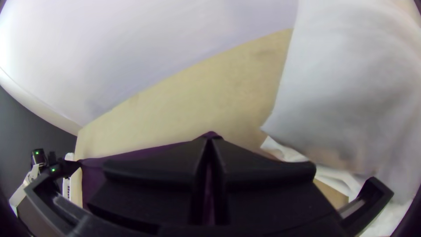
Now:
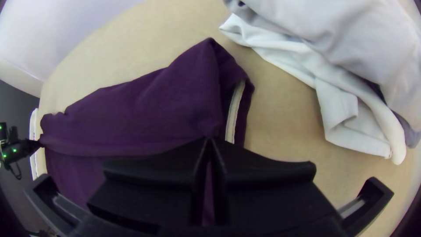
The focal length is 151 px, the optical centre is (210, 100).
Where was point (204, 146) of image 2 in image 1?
on the gripper
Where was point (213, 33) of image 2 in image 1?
[248, 141]
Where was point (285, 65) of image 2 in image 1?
[319, 180]
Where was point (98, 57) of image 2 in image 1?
[130, 138]
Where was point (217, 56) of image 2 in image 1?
hidden
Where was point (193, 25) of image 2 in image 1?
[225, 126]
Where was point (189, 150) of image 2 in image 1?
on the gripper
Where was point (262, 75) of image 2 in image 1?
hidden
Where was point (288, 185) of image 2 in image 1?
on the gripper
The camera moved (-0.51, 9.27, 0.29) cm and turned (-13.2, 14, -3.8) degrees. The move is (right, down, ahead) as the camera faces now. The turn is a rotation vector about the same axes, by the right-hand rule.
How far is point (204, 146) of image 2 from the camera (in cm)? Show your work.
Match in image 1: it moves with the camera, so can't triangulate
Estimated depth: about 7.8 cm
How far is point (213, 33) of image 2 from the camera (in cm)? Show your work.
Match in image 1: (248, 141)
Lens distortion: too large to triangulate
Estimated depth: about 17.7 cm
